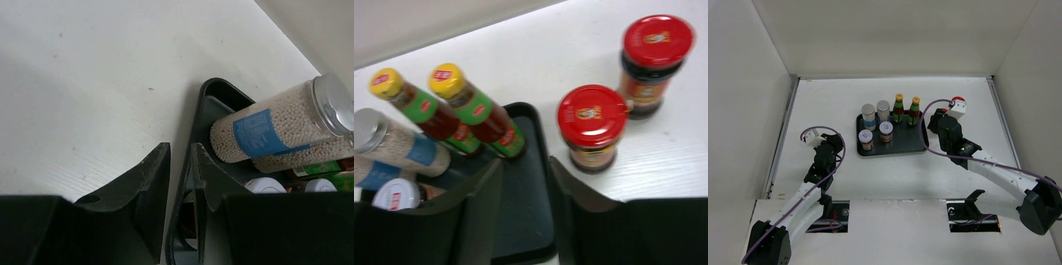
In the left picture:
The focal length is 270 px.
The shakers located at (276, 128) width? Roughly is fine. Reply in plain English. 5 centimetres wide.
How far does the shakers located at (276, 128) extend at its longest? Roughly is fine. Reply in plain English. Estimated 15 centimetres.
